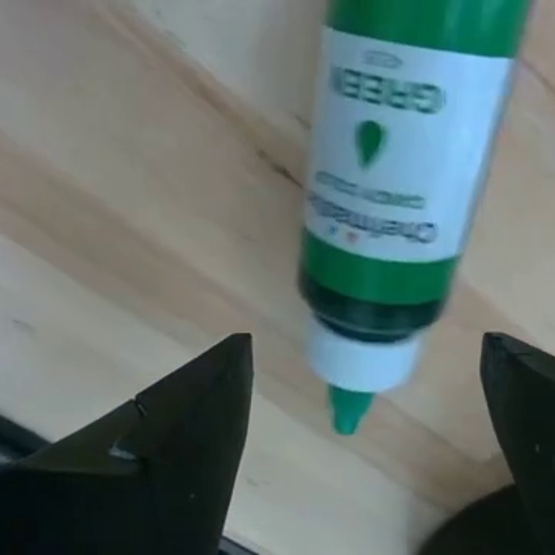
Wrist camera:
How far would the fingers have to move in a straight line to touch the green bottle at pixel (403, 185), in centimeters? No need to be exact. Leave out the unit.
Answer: 4
